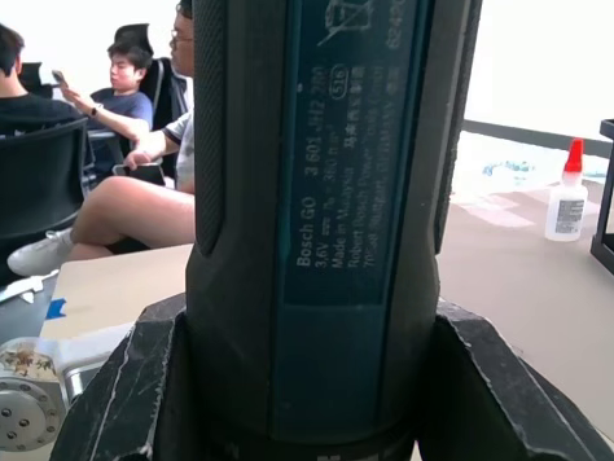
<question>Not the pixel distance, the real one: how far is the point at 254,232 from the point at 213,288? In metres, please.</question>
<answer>Approximately 0.011 m.</answer>
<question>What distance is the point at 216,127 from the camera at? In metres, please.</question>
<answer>Approximately 0.062 m.</answer>
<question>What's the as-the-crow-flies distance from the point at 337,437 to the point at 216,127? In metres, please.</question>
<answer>Approximately 0.044 m.</answer>
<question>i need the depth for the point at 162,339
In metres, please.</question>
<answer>Approximately 0.068 m.</answer>
